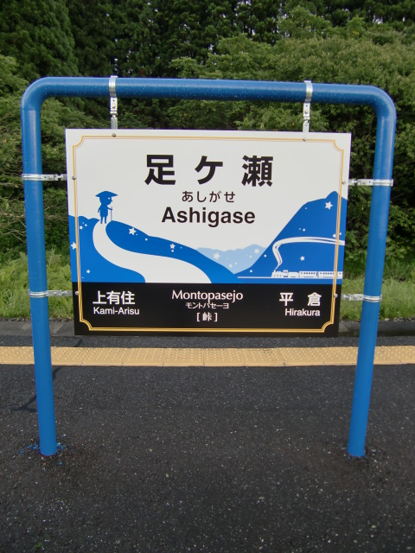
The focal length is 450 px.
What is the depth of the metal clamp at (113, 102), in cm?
187.2
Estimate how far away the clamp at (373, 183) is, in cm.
195.0
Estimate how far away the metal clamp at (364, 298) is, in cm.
204.4
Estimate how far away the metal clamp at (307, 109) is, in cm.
188.6
